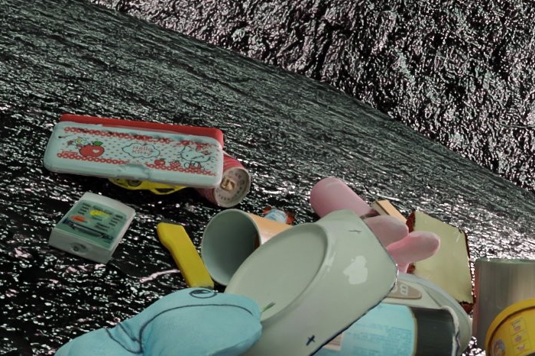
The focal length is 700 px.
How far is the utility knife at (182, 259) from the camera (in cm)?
72.2
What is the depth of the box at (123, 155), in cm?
85.3
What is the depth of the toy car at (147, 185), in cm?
87.6
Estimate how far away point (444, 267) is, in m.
0.835
